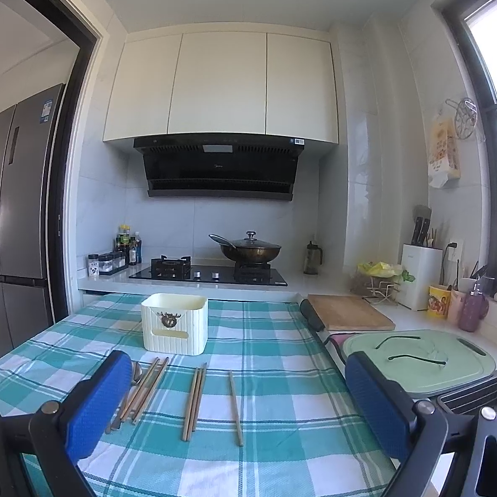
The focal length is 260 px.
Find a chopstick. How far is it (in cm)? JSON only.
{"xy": [236, 414], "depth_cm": 41.8}
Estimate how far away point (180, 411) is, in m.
0.414
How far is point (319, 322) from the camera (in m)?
0.718
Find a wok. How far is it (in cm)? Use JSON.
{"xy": [247, 250], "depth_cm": 123.1}
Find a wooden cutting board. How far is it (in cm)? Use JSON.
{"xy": [341, 313], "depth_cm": 74.7}
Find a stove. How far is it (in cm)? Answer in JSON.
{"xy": [163, 269], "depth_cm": 130.6}
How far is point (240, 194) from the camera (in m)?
1.502
